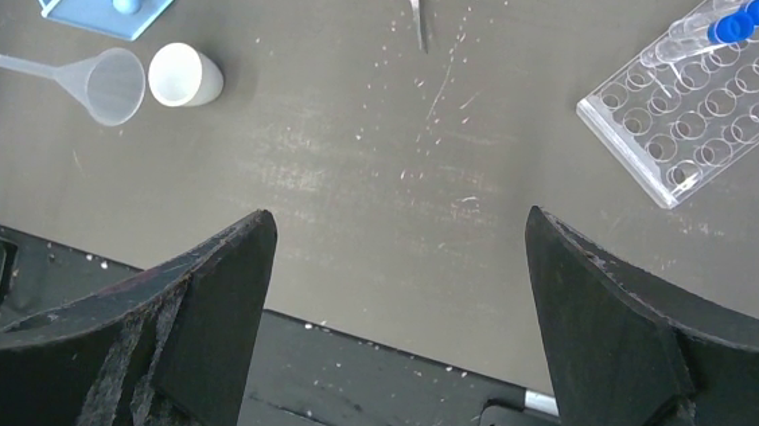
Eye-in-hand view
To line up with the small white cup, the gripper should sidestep left.
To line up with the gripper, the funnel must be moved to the right in this image.
